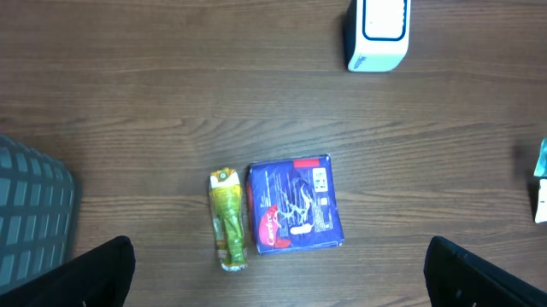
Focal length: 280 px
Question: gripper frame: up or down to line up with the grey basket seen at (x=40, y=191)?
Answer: Down

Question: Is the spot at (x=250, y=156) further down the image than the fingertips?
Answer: No

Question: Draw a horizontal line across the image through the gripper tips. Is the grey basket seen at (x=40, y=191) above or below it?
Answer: Above

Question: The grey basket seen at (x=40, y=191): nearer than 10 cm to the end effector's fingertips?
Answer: No

